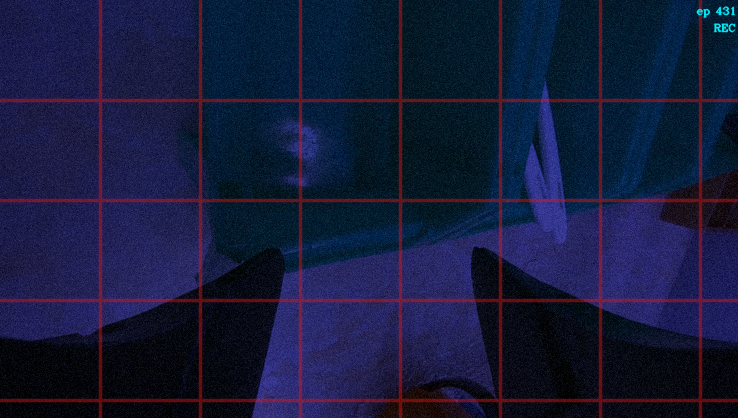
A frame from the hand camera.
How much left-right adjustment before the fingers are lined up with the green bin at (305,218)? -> Left: 3.3 centimetres.
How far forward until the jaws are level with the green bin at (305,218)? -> 3.2 centimetres.
